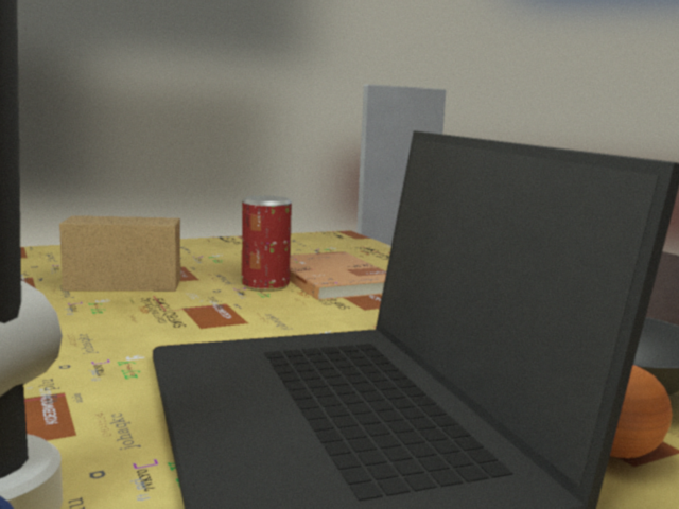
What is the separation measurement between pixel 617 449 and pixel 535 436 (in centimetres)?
6.6

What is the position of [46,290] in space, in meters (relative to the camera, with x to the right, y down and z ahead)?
(-0.375, 0.046, 0.892)

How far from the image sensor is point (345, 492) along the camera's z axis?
0.43m

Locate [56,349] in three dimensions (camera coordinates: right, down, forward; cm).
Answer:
(-17.0, 5.7, 42.0)

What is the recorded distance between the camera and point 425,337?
2.103ft

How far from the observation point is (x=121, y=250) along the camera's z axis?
0.89 metres

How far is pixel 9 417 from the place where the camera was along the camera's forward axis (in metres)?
0.39

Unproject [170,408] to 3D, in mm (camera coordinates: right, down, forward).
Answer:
(-132, 120, 540)

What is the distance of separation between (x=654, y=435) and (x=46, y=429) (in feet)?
1.47

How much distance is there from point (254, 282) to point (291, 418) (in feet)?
1.33

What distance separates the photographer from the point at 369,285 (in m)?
0.93

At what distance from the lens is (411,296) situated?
679 mm

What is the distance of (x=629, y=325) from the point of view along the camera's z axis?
0.41 meters

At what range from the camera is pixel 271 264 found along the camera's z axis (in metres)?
0.91

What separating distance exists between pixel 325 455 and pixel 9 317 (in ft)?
0.73

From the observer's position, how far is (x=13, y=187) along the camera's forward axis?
37.2cm

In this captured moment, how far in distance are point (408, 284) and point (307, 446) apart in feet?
0.80
